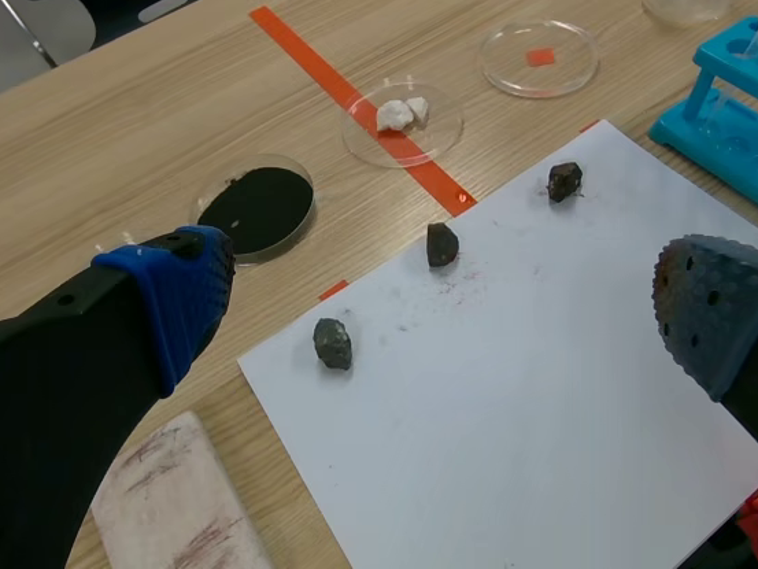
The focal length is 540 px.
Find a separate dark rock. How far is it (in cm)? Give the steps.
Location: (331, 336)
Opposite edges: (332, 318), (332, 368)
Size in pixels = 368 - 318 = 50 px
Physical size ≈ 2.7 cm
Depth = focal length × physical size / size in pixels = 540 × 2.7 / 50 = 29.2 cm
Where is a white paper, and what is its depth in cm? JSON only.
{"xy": [513, 421], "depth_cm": 27.5}
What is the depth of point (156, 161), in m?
0.418
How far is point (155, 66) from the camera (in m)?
0.489
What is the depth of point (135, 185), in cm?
40.5
